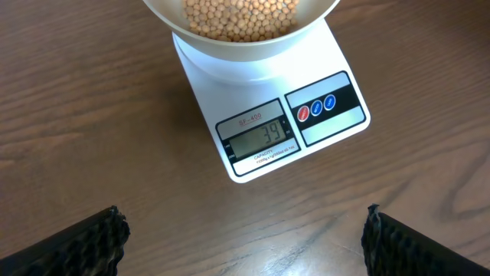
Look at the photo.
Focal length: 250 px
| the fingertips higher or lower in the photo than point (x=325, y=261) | Higher |
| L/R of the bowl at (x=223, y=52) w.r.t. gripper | Left |
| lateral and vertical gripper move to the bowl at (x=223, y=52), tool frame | 1.6 centimetres left, 4.9 centimetres up |
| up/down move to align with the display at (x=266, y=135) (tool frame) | 3.1 centimetres down |
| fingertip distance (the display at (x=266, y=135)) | 15.1 centimetres |
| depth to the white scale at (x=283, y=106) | 24.3 centimetres |
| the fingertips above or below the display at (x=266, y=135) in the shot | Below |
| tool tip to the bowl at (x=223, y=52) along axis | 11.7 centimetres |
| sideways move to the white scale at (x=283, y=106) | 3.6 centimetres right |
